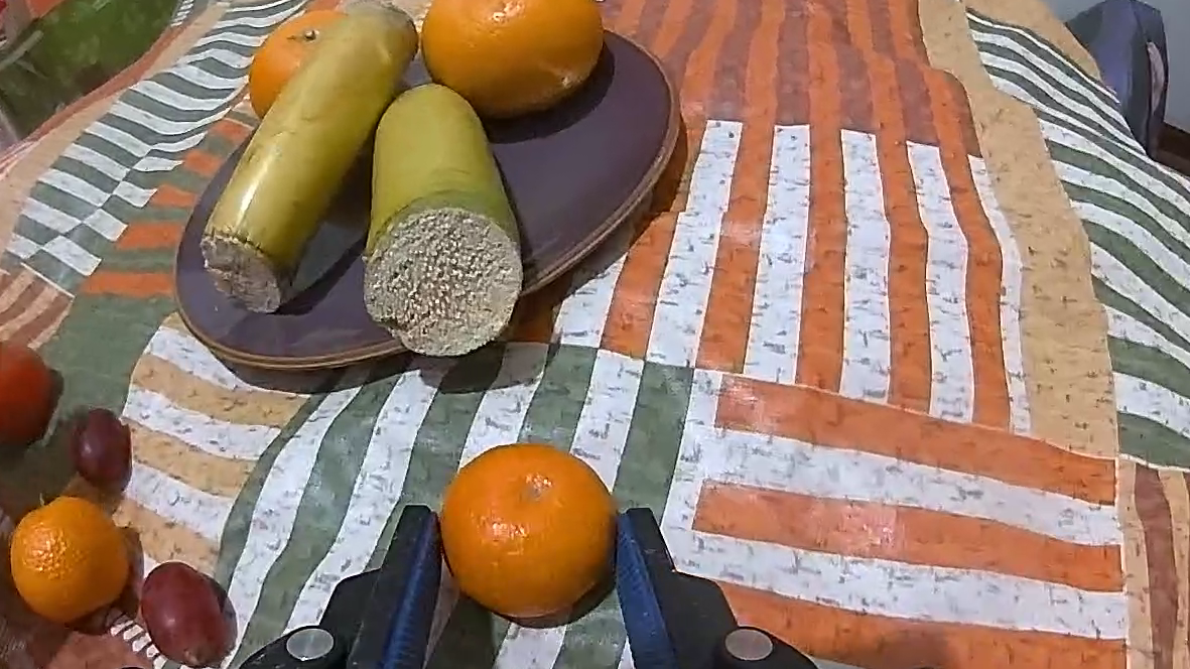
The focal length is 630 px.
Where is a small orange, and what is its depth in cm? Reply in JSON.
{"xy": [526, 517], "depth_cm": 10.7}
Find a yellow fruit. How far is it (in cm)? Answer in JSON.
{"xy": [67, 553], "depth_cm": 12.6}
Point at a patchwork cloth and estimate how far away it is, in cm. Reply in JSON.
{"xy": [912, 367], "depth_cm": 13.1}
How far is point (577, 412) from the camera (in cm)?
14.3
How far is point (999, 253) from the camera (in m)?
0.137
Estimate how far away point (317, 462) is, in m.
0.149
